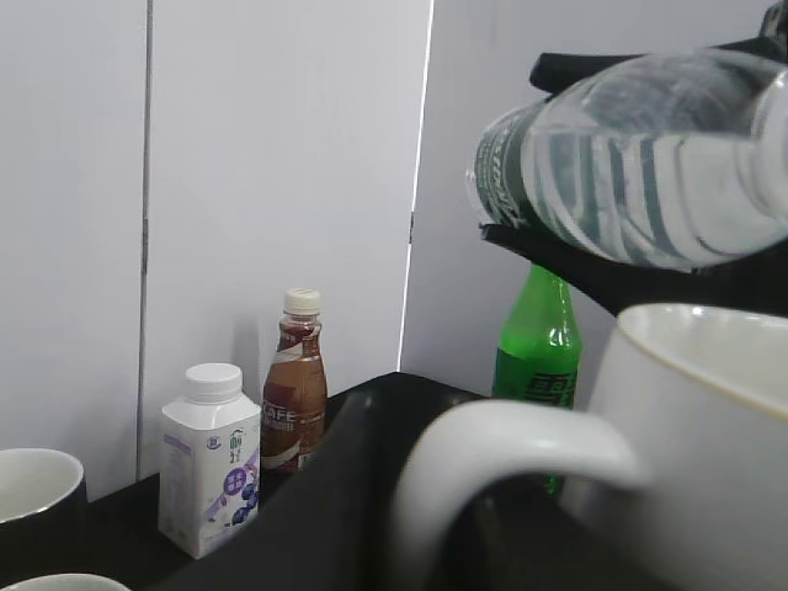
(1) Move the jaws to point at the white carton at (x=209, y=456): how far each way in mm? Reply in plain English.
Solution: Centering the claw on the white carton means moving it 129 mm to the left and 187 mm down.
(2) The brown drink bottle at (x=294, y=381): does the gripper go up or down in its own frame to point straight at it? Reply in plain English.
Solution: In gripper coordinates, pointing straight at the brown drink bottle at (x=294, y=381) requires the gripper to move down.
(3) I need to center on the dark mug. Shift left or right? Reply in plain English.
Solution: To center on the dark mug, the arm must translate left.
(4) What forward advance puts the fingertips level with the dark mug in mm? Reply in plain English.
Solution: Depth-wise, along the approach, the dark mug lies in front of the fingers by 190 mm.
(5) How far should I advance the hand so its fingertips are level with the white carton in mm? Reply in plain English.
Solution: The approach depth from the fingertips to the white carton is about 241 mm.
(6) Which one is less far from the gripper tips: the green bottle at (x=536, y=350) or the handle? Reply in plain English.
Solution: Measured against the green bottle at (x=536, y=350) and the handle, the gripper tips sit closer to the handle.
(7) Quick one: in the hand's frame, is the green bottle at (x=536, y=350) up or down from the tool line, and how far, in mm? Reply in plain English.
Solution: For the arm to point straight at the green bottle at (x=536, y=350), its up/down shift in the gripper's frame is 135 mm down.
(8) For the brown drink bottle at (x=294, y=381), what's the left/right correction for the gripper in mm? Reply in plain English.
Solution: The side-to-side move that centers the gripper on the brown drink bottle at (x=294, y=381) is 92 mm to the left.
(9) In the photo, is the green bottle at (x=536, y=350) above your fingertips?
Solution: Yes.
